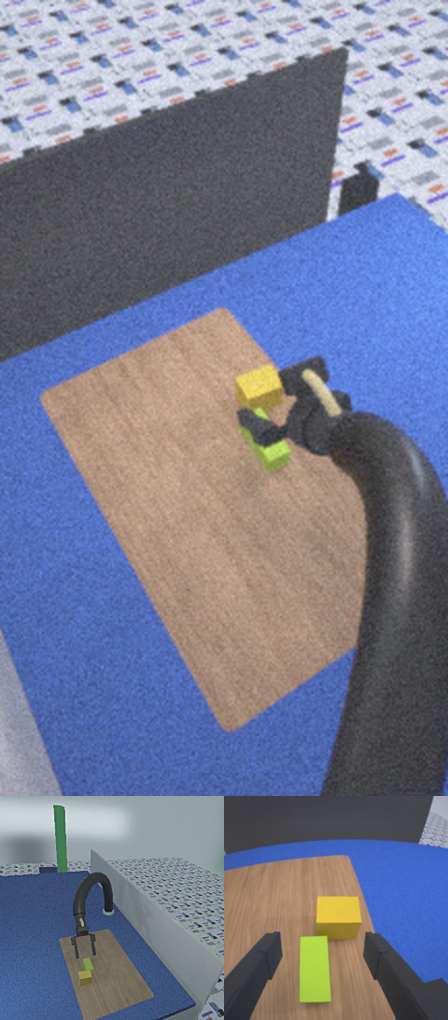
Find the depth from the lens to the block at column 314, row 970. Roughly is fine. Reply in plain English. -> Measured from the camera, the block at column 314, row 970 is 17 cm away.
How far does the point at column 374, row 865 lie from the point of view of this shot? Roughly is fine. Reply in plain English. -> From where the picture was taken, the point at column 374, row 865 is about 36 cm away.
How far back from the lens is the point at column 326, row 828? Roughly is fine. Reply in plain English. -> The range from the camera to the point at column 326, row 828 is 60 cm.
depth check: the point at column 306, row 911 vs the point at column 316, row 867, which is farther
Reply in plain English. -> Between the point at column 316, row 867 and the point at column 306, row 911, the one that lies farther from the camera is the point at column 316, row 867.
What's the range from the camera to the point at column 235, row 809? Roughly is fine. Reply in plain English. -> The distance from the camera to the point at column 235, row 809 is 44 cm.
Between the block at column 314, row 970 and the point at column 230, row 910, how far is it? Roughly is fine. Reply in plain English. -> From the point at column 230, row 910 to the block at column 314, row 970 it is 22 cm.
